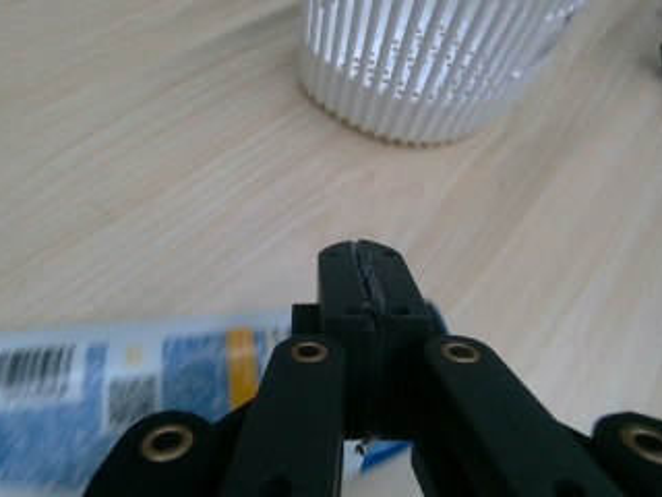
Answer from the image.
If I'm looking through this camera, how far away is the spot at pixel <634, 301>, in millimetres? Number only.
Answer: 211
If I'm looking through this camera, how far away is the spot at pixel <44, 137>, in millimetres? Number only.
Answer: 207
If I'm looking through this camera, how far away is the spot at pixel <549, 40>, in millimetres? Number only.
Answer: 204
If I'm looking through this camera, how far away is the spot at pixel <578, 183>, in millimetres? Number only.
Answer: 248
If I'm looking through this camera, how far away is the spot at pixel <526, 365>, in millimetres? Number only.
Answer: 185
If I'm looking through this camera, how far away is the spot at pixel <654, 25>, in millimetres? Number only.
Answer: 360
